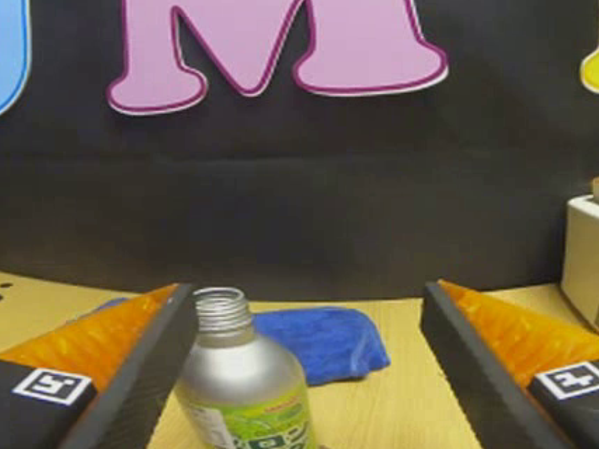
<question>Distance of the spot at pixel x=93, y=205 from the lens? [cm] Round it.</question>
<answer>55 centimeters</answer>
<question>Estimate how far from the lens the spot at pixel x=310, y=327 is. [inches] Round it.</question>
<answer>20 inches</answer>
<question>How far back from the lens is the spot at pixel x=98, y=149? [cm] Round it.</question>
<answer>51 centimeters</answer>
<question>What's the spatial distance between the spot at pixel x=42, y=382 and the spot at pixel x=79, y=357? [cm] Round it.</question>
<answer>2 centimeters</answer>
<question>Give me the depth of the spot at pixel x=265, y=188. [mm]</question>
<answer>505 millimeters</answer>
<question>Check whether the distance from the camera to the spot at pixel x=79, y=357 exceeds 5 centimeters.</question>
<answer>yes</answer>
